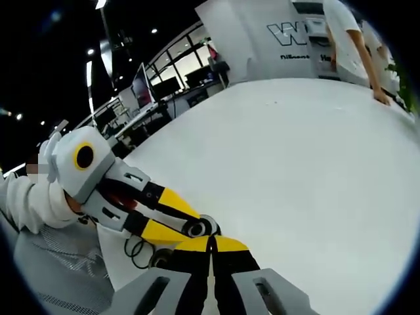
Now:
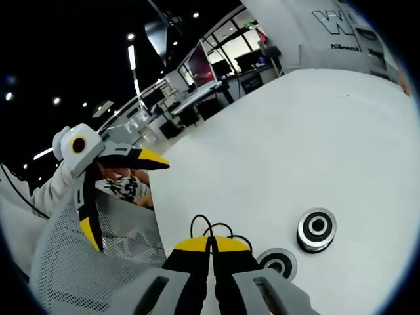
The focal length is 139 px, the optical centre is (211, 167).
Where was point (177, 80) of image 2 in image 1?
[129, 98]
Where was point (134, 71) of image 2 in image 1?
[89, 88]
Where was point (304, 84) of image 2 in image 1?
[237, 97]
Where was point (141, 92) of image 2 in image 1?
[95, 111]
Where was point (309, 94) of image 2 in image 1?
[236, 107]
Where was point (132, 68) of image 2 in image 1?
[88, 85]
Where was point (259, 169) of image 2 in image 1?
[169, 183]
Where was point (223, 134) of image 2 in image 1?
[151, 155]
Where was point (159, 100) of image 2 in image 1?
[111, 119]
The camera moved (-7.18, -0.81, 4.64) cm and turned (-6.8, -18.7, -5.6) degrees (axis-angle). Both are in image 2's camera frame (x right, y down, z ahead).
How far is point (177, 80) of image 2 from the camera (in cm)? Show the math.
Match in image 1: (129, 98)
Lens distortion: too large to triangulate
Estimated depth ≈ 415.1 cm
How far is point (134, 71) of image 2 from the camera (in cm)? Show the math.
Match in image 1: (89, 88)
Lens distortion: too large to triangulate
Estimated depth ≈ 259.8 cm
